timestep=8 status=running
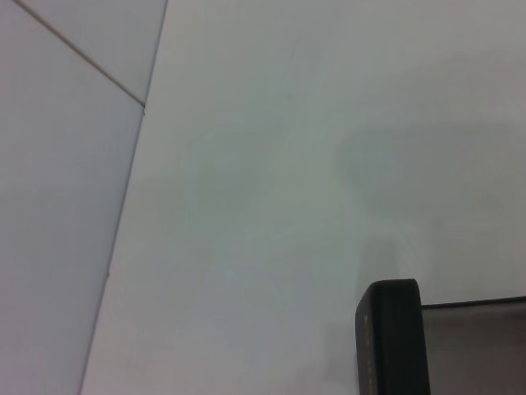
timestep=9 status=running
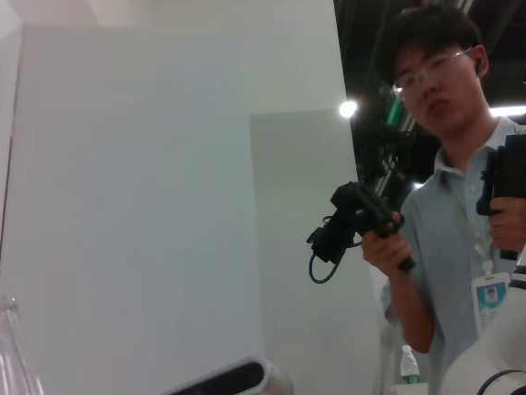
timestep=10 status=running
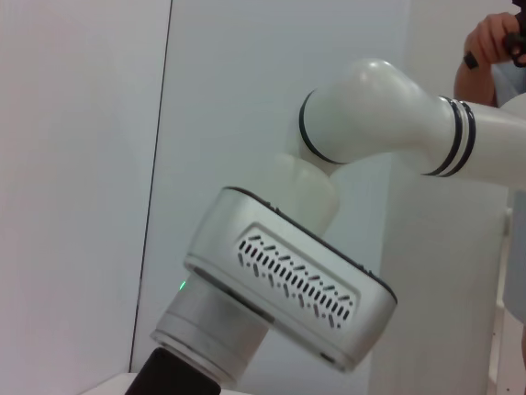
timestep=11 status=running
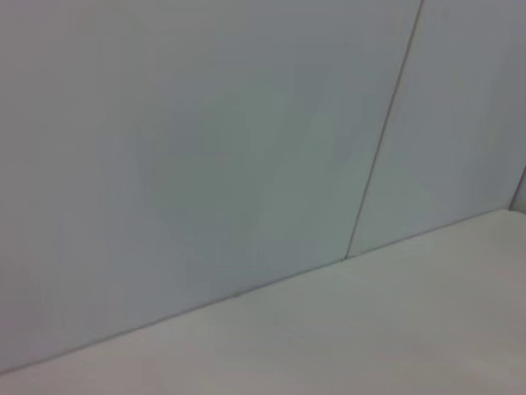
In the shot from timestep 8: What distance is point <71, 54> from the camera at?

roughly 389 millimeters

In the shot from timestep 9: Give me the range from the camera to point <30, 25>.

roughly 1002 millimeters

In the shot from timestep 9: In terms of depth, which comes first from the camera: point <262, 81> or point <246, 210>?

point <246, 210>

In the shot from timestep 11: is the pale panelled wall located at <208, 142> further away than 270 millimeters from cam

yep

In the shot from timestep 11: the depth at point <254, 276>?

roughly 445 millimeters

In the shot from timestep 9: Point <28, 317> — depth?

roughly 817 millimeters

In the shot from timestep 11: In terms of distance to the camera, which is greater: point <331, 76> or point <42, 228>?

point <331, 76>

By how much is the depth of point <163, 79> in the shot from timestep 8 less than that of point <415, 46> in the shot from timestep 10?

1498 millimeters

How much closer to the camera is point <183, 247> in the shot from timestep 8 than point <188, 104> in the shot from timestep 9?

590 millimeters

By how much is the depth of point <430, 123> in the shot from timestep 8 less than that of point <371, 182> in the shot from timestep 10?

563 millimeters

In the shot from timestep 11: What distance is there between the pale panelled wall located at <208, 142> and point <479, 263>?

roughly 376 millimeters

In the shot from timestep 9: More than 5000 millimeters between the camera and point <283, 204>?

nope

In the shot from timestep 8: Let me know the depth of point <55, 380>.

roughly 356 millimeters

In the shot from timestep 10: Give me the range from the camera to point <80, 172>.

roughly 724 millimeters

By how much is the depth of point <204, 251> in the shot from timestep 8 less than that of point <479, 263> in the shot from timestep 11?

218 millimeters

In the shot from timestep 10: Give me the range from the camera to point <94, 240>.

roughly 771 millimeters

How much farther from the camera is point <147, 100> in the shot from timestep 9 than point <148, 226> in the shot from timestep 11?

626 millimeters

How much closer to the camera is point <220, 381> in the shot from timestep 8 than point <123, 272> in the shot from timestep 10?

529 millimeters

